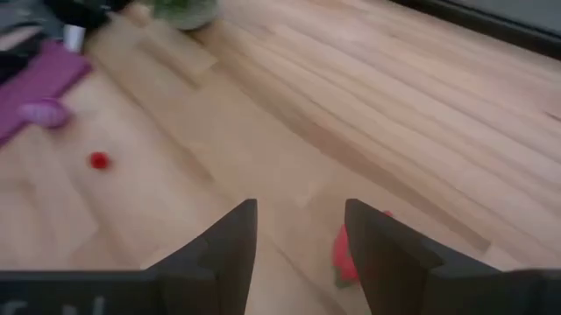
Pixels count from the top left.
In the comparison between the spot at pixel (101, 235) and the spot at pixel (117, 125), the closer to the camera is the spot at pixel (101, 235).
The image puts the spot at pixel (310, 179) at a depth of 32.1 cm.
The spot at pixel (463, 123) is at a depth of 32.0 cm.
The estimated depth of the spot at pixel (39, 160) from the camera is 41.5 cm.
